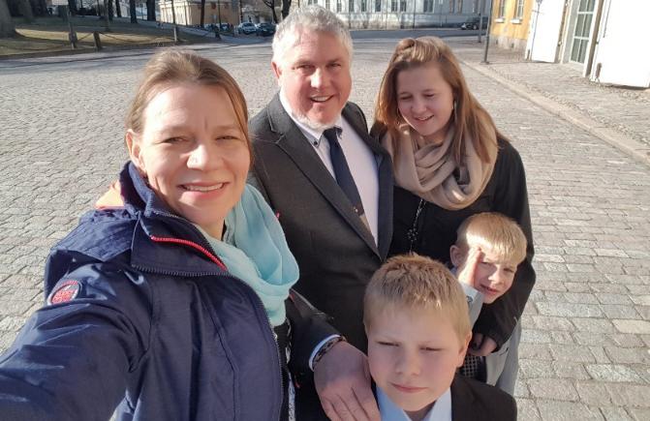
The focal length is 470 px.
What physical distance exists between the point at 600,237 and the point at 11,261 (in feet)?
20.0

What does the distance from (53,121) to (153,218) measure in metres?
11.1

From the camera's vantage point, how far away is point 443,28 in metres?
58.8

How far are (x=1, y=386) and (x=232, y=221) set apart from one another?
29.1 inches

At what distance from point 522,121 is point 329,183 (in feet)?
30.8

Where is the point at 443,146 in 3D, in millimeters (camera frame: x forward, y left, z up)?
(2234, -568, 307)

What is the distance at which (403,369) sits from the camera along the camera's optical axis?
1.36 meters

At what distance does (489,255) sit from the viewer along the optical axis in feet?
6.64

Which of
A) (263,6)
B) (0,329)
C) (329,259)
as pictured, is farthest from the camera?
(263,6)

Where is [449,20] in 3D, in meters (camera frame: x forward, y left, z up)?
(61.34, -16.48, 25.04)

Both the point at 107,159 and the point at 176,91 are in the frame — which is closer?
the point at 176,91

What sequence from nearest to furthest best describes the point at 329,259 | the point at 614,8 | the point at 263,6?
the point at 329,259
the point at 614,8
the point at 263,6

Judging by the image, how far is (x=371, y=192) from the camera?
2.25 meters

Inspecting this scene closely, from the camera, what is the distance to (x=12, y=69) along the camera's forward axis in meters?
19.4

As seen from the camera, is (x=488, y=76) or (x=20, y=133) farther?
(x=488, y=76)

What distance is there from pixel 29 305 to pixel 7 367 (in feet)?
11.2

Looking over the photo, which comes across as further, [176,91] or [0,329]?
[0,329]

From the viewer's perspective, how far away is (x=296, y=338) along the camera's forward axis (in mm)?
1617

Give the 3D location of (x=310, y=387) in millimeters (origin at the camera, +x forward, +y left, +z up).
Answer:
(1562, 49, -595)

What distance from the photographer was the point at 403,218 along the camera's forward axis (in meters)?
2.30

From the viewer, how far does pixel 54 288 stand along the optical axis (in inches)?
42.5

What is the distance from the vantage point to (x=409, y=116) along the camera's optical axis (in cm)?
221

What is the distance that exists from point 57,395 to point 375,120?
6.36 feet
